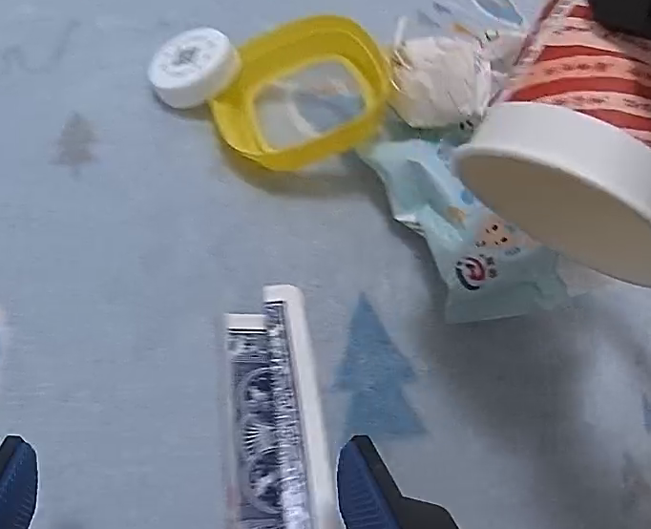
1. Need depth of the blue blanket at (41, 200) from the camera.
Approx. 194 millimeters
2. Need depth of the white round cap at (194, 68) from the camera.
Approx. 233 millimeters
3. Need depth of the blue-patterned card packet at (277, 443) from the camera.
Approx. 167 millimeters
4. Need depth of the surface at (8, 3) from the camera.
Approx. 267 millimeters
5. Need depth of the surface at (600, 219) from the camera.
Approx. 130 millimeters
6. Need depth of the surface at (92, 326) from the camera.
Approx. 171 millimeters
